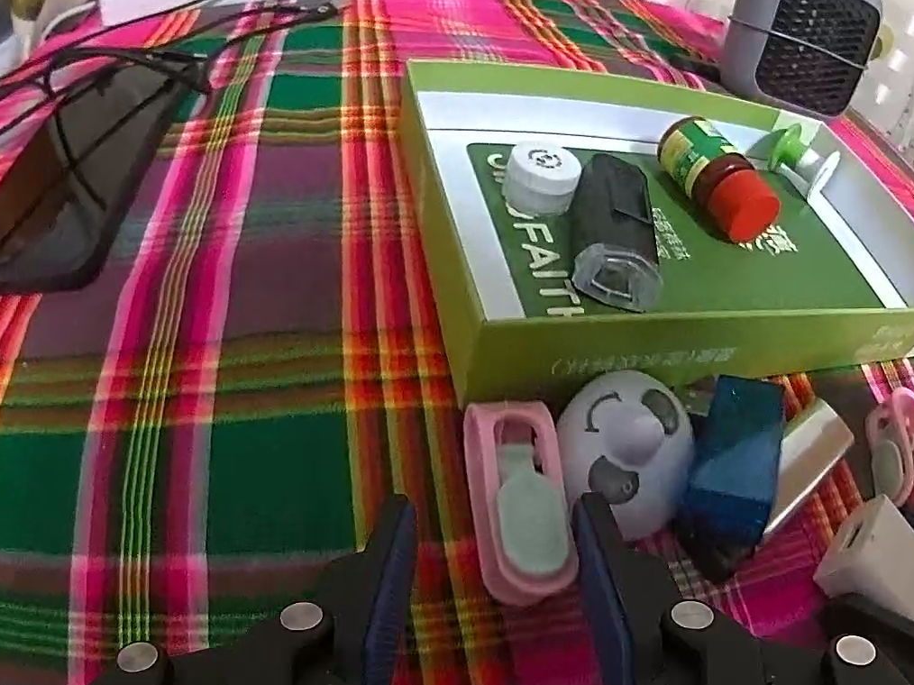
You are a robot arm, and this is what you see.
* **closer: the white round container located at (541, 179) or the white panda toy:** the white panda toy
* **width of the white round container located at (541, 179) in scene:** 2.6 cm
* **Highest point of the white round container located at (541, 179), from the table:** 2.1 cm
